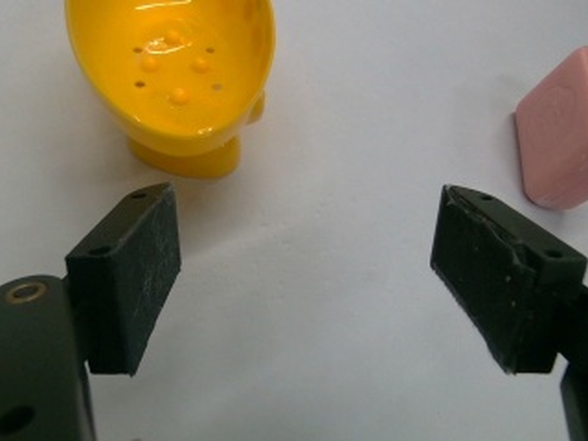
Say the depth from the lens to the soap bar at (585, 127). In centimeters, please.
19.2 centimeters

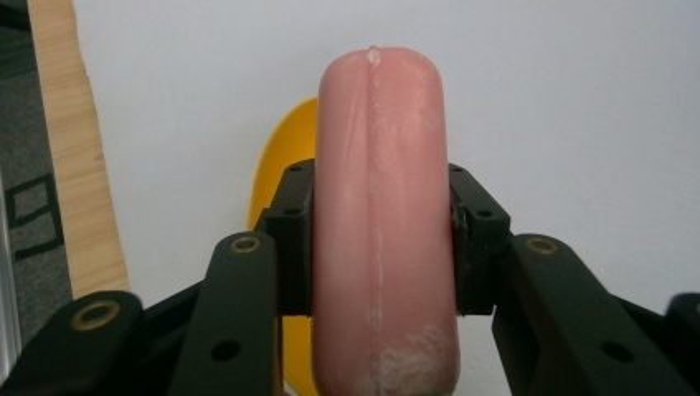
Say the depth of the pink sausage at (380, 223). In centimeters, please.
6.6 centimeters

